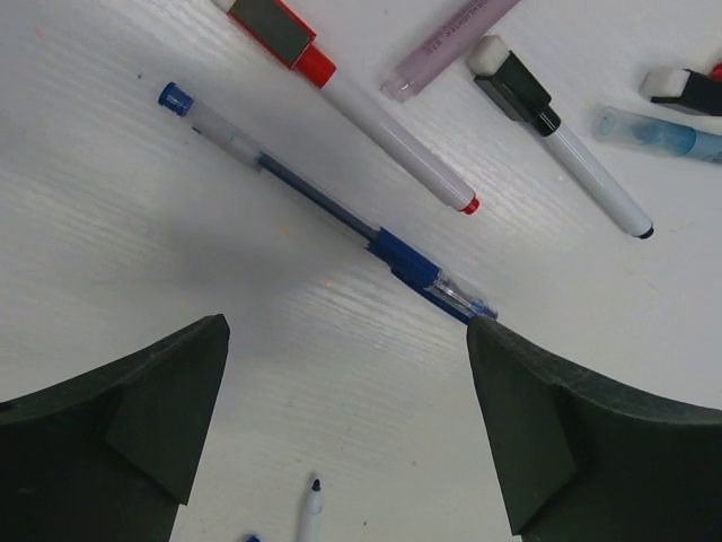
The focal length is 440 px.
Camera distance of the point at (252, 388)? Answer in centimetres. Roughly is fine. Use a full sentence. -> The point at (252, 388) appears at a camera distance of 19 centimetres.
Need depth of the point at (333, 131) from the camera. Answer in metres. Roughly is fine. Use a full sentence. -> The estimated depth of the point at (333, 131) from the camera is 0.15 metres.
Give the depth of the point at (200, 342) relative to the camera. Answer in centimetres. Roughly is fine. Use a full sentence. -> From the lens, the point at (200, 342) is about 13 centimetres away.
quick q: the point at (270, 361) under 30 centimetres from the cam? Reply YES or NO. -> YES
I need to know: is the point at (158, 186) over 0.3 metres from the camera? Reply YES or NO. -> NO
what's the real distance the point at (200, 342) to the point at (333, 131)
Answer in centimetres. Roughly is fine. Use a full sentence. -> The estimated distance from the point at (333, 131) to the point at (200, 342) is 8 centimetres.
